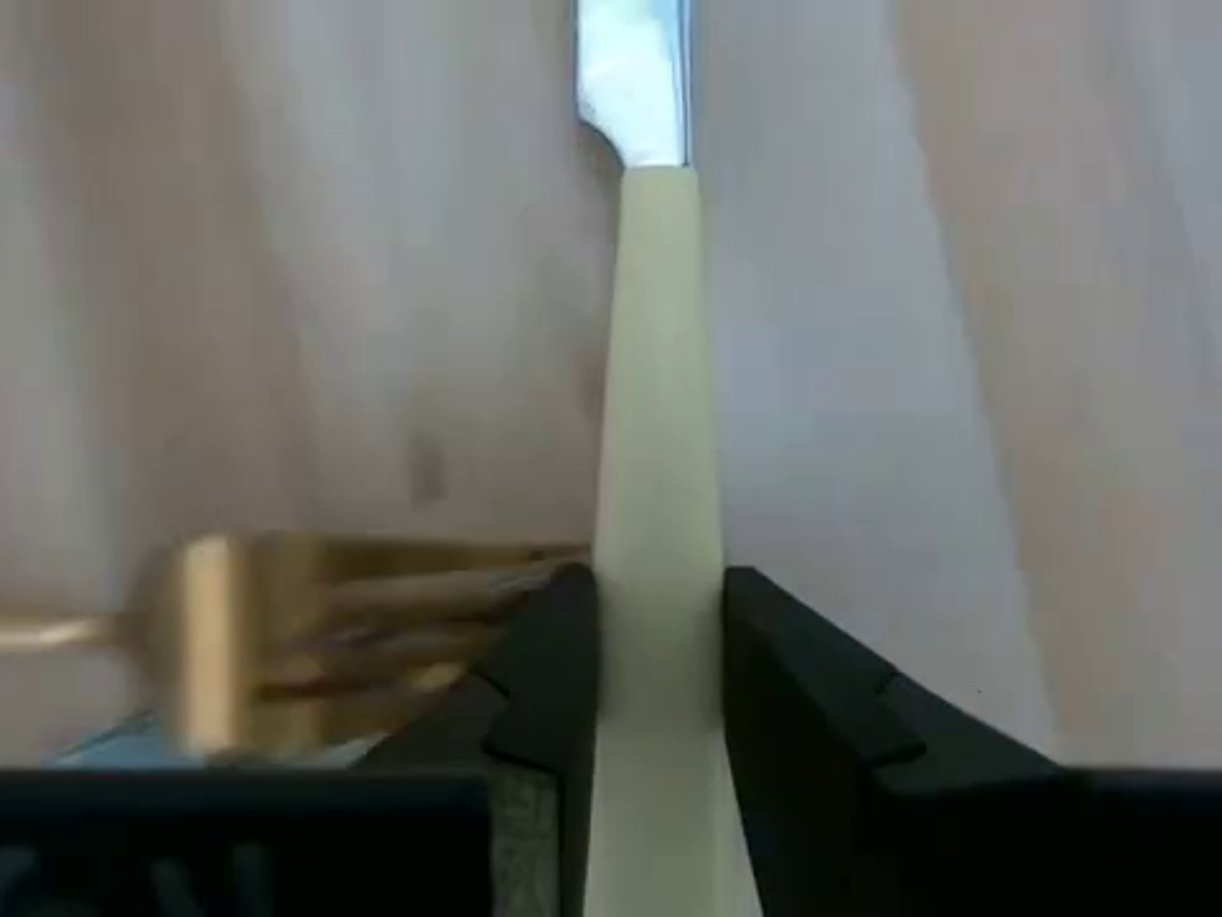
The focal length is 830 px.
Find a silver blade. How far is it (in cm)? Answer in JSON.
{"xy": [647, 103], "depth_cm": 11.1}
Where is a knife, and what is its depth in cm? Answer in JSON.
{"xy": [658, 536], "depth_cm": 10.5}
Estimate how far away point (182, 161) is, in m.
0.124
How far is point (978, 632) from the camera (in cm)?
11.9
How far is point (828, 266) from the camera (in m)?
0.121
